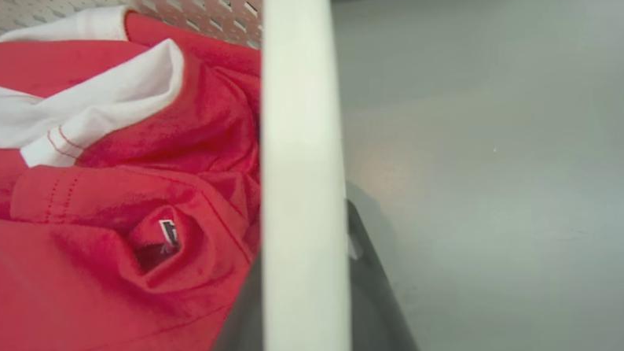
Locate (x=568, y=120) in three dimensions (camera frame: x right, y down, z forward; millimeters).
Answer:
(163, -35, 238)

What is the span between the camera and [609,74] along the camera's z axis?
240mm

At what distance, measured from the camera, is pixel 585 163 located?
0.231m

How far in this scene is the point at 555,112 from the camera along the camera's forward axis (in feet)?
0.788

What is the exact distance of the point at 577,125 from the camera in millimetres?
237

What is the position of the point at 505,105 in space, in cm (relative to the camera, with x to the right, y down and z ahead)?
(12.4, -4.5, 24.4)

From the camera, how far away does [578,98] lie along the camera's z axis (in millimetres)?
240

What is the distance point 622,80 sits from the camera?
0.779 ft

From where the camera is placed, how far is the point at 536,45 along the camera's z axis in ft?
0.816

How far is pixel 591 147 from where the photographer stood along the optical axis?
0.763ft

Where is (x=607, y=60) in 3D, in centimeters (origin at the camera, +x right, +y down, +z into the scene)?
(19.1, -7.4, 24.2)

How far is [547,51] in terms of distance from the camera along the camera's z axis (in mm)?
248
